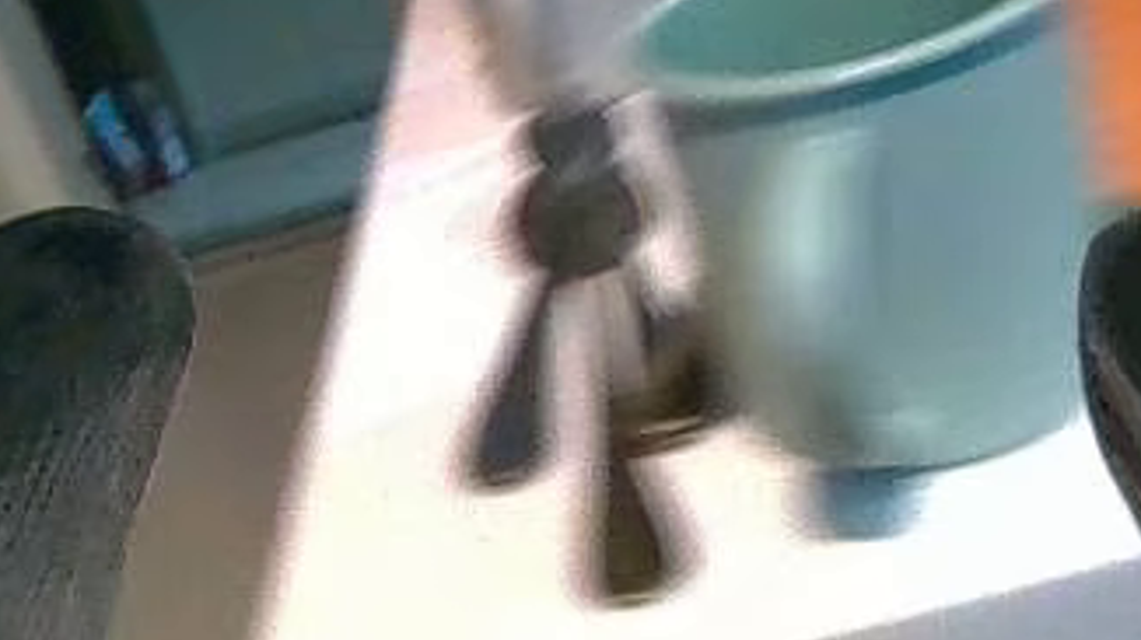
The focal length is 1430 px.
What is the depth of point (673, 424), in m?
0.286
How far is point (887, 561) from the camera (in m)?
0.238
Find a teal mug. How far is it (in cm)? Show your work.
Pixel: (869, 96)
Edge pixels: (701, 238), (1086, 161)
Span in pixels = √((1086 - 701)² + (238 - 161)²) = 393 px
True span ≈ 6.8 cm
Depth = focal length · true span / span in pixels = 1430 · 6.8 / 393 = 24.7 cm
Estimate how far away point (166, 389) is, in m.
0.098
